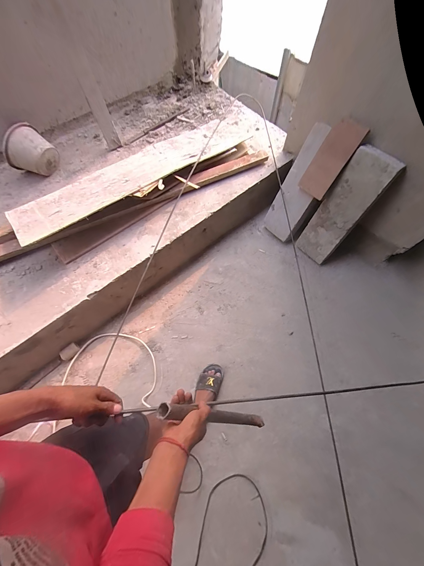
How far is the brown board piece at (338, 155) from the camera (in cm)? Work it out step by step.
Edge pixels: (355, 122), (307, 194)
Actual span ≈ 39.9 cm
Span in the image = sqrt((355 - 307)^2 + (194 - 122)^2) = 87 px
Focal length ≈ 240 px
Distance = focal length * actual span / span in the image = 240 * 39.9 / 87 = 110.1 cm
